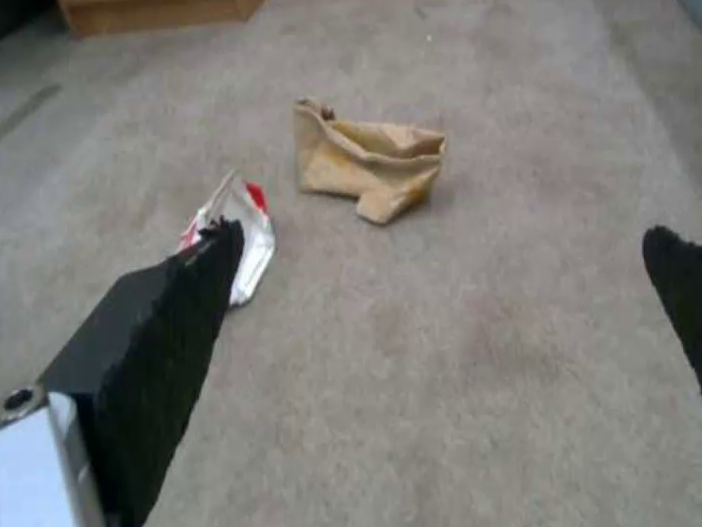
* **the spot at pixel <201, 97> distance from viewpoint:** 787 mm
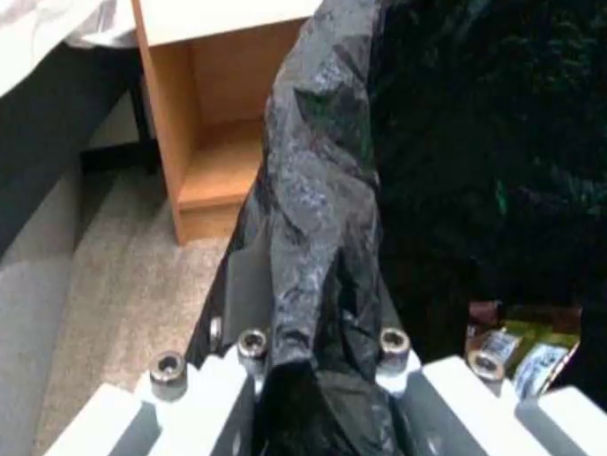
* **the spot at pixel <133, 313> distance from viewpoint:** 657 mm
